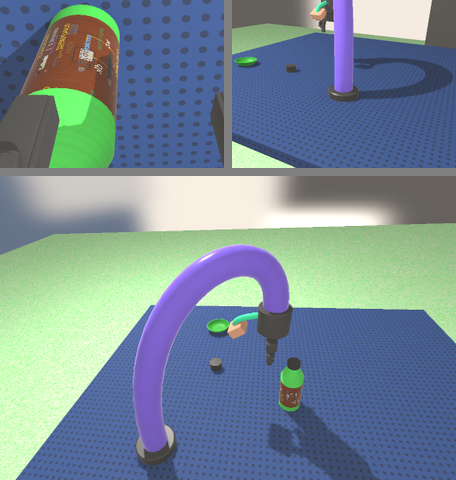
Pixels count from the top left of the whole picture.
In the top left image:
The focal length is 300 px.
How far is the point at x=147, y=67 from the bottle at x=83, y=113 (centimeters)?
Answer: 11.9 cm
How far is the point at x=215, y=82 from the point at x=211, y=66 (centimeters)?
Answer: 1.9 cm
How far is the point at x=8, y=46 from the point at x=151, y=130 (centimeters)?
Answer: 15.2 cm
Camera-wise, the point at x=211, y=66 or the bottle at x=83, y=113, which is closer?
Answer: The bottle at x=83, y=113
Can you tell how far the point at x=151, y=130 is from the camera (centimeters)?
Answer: 30.1 cm
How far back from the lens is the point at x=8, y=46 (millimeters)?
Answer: 241 mm
